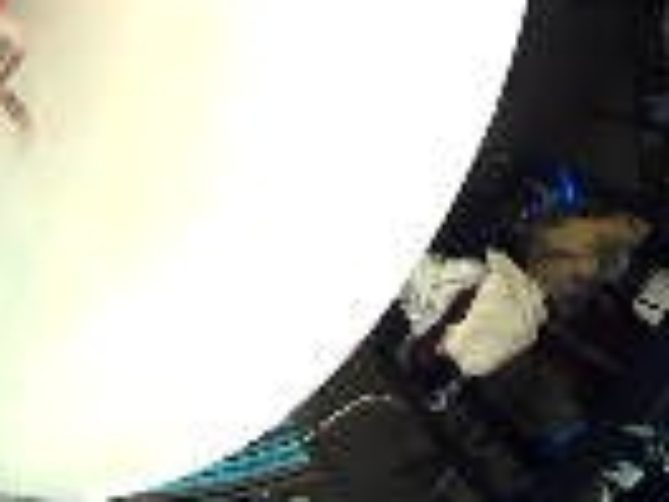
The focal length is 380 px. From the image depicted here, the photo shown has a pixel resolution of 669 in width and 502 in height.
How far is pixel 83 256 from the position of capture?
16.9 centimetres

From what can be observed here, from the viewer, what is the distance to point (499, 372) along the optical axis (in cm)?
142.9

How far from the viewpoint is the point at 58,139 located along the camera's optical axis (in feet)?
0.453

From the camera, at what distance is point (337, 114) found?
168mm

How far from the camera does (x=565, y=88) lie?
1.173 metres

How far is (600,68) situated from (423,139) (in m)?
1.591

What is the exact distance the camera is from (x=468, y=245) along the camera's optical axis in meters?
1.209

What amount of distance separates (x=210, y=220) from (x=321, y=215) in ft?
0.174

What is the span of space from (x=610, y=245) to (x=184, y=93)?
3.531ft

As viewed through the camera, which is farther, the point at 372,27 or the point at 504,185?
the point at 504,185

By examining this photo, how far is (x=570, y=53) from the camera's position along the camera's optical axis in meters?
1.102

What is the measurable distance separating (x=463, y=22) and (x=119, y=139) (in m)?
0.174

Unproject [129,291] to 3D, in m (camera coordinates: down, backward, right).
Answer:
(0.027, -0.185, -0.097)

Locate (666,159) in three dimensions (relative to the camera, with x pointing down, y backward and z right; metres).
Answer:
(-0.291, -1.662, 1.855)

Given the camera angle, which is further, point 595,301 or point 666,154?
point 666,154

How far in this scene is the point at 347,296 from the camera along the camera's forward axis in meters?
0.228

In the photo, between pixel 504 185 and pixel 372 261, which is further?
pixel 504 185

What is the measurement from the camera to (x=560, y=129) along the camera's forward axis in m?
1.262

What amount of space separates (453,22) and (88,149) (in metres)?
0.182

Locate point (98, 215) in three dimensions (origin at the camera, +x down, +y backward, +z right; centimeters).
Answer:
(-0.6, -16.1, -10.3)

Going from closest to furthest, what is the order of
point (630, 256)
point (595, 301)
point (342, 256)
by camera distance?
1. point (342, 256)
2. point (630, 256)
3. point (595, 301)

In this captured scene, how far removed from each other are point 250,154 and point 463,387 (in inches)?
54.16

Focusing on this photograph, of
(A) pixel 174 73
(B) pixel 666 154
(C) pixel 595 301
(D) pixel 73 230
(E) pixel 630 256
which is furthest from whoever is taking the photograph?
(B) pixel 666 154
